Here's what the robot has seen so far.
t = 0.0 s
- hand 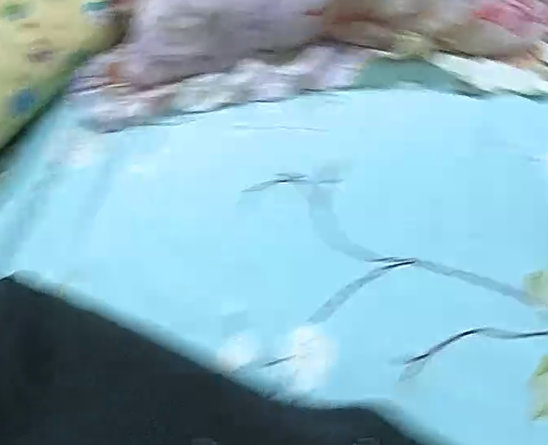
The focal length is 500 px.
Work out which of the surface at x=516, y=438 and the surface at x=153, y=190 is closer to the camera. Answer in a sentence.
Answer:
It's the surface at x=516, y=438.
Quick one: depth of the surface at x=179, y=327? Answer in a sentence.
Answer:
The camera is 0.251 m from the surface at x=179, y=327.
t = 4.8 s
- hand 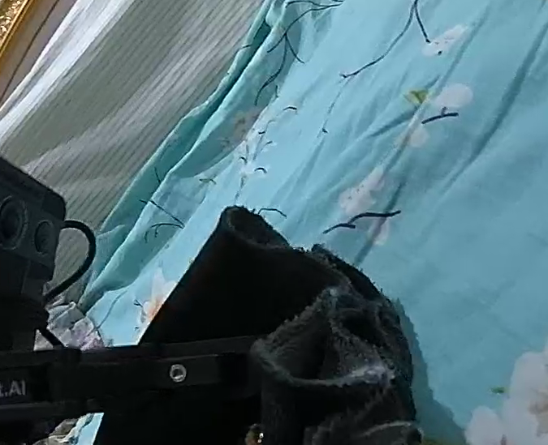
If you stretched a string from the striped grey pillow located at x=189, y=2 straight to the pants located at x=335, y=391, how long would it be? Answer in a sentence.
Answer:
It comes to 0.669 m.
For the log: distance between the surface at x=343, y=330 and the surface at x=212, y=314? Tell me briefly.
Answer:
Roughly 0.050 m.
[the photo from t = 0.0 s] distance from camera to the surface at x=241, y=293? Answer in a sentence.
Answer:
Its depth is about 0.251 m.
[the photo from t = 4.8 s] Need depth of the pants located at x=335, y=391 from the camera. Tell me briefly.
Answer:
0.103 m, roughly.
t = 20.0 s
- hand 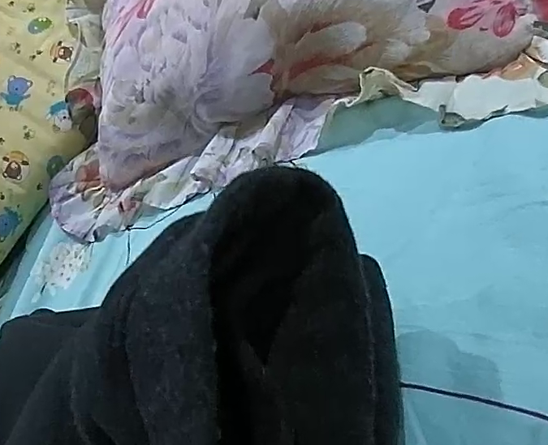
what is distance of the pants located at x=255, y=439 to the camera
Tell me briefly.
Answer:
0.087 m, roughly.
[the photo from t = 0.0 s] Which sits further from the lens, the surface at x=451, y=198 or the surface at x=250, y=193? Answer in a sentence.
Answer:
The surface at x=250, y=193 sits farther back.
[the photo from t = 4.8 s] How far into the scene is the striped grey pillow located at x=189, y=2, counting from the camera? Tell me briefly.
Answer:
0.656 m, roughly.
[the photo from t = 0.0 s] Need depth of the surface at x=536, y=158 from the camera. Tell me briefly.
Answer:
0.233 m or so.
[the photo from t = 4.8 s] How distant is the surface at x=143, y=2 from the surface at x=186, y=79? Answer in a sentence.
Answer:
I'd say 0.136 m.
